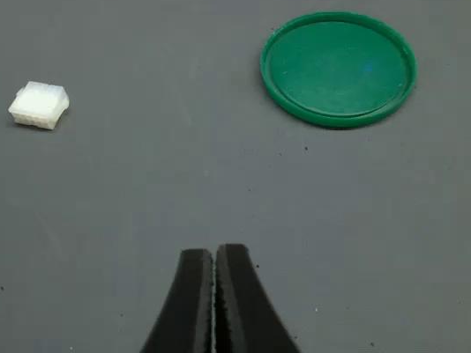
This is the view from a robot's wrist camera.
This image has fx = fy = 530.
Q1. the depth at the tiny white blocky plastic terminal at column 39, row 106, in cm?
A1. 29.8 cm

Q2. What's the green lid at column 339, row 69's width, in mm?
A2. 84 mm

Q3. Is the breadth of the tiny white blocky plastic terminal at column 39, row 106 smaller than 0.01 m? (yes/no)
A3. no

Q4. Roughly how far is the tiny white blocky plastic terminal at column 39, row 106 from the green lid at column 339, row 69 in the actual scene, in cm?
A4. 16.9 cm

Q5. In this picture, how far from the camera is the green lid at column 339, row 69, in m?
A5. 0.304 m

